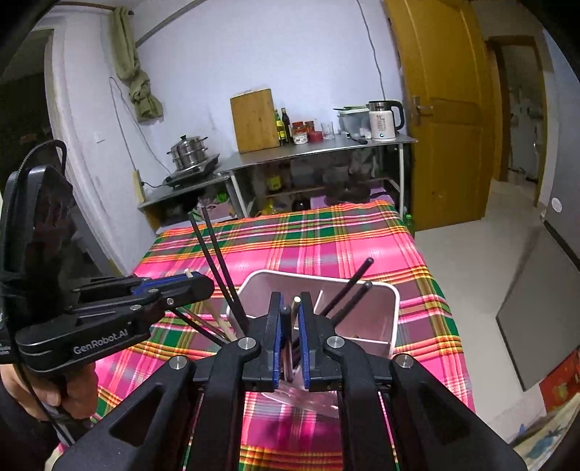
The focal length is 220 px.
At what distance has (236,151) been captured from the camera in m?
1.568

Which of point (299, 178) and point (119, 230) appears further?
point (299, 178)

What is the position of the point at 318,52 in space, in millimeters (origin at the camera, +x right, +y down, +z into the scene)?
(210, -1315, 1108)

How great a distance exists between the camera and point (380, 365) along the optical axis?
0.072m

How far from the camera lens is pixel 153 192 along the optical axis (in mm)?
1405

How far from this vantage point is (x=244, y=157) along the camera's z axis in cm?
136.9

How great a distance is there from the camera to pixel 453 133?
3.403ft

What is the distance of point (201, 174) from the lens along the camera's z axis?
4.025 feet

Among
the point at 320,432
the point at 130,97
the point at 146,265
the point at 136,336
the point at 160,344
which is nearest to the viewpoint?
the point at 136,336

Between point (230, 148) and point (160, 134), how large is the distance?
0.638 metres

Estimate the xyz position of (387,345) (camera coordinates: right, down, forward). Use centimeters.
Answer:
(7.7, 7.9, 14.8)

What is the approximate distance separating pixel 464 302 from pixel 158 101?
8.195 ft

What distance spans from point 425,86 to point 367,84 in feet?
1.482

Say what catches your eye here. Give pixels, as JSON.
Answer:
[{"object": "dark chopstick", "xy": [285, 319]}]

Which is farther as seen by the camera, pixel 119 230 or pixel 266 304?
pixel 119 230

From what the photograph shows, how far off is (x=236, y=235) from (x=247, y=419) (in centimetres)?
45.2

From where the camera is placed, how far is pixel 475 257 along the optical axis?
1134mm

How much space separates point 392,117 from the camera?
980 mm
